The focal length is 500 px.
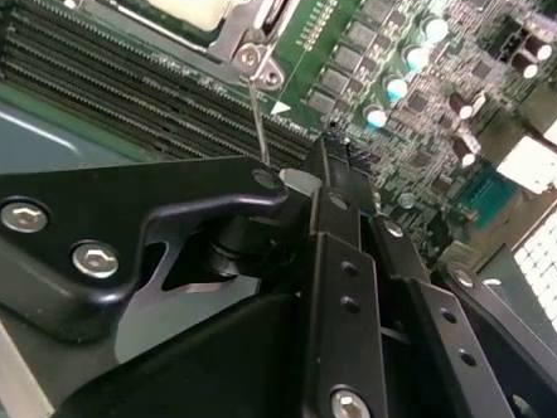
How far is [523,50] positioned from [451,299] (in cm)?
13.5

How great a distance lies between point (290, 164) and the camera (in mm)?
222

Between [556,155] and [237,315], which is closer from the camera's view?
[237,315]

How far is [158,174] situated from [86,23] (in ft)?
0.420

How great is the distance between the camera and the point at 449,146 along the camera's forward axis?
0.711 feet

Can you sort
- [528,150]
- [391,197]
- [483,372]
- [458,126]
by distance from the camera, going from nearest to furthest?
1. [483,372]
2. [528,150]
3. [458,126]
4. [391,197]

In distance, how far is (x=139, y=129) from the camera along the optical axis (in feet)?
0.709

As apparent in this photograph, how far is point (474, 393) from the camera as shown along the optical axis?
74mm

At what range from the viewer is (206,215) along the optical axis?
98 millimetres

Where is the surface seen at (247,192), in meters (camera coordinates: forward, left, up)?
(0.104, 0.006, 0.004)

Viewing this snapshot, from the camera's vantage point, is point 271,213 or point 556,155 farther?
point 556,155

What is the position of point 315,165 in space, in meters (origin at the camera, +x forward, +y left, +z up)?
(0.147, -0.011, 0.013)

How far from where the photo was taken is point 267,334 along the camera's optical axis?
3.10 inches

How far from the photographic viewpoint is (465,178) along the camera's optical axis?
224 mm

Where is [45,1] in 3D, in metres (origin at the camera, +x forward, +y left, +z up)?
(0.191, 0.088, 0.079)

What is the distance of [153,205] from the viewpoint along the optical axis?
8.8cm

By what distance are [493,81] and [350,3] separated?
0.067m

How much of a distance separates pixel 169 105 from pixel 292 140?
5.4 cm

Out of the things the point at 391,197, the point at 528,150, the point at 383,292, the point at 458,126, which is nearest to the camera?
the point at 383,292

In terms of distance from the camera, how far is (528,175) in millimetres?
190

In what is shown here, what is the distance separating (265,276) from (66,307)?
0.052m

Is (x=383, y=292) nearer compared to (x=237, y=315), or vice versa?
(x=237, y=315)

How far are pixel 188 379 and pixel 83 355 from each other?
0.017 metres
